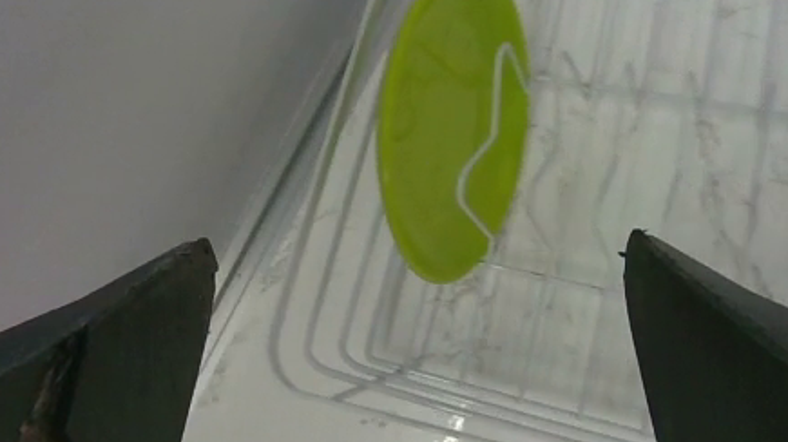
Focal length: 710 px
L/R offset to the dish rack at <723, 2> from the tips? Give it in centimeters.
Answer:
Maybe 17.7 cm right.
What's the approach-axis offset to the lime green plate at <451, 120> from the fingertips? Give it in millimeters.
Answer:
137 mm from the fingertips.
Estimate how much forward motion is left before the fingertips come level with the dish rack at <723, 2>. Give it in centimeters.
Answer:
25.8 cm along the approach axis.
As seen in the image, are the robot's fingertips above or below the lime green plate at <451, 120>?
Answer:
In the image, the robot's fingertips are below the lime green plate at <451, 120>.
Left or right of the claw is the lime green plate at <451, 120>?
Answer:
Looks like right.
